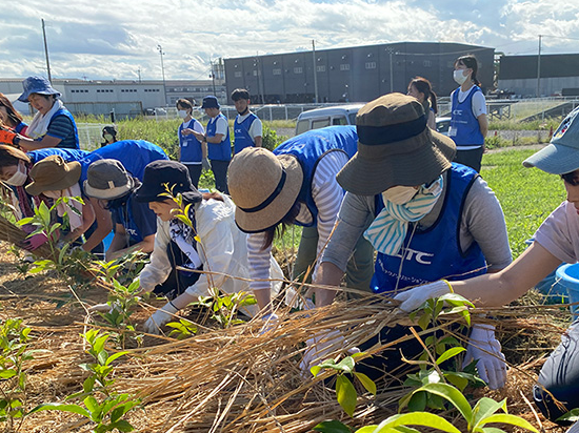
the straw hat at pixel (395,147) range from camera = 6.6 ft.
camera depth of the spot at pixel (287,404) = 6.6 ft.
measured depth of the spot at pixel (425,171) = 6.6 ft.
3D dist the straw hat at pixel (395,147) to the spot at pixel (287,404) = 2.3 ft.
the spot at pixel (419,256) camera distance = 7.4 ft.
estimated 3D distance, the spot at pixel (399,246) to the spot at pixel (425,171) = 1.0 ft.
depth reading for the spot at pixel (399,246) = 7.3 ft.
